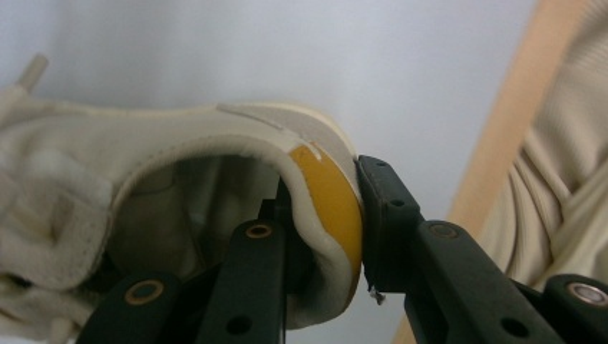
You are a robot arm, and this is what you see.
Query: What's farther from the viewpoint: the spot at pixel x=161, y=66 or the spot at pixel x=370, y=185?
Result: the spot at pixel x=161, y=66
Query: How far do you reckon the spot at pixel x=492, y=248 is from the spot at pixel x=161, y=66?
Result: 0.262 m
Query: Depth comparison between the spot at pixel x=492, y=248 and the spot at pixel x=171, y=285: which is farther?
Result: the spot at pixel x=492, y=248
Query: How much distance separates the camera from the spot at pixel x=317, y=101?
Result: 0.128 m
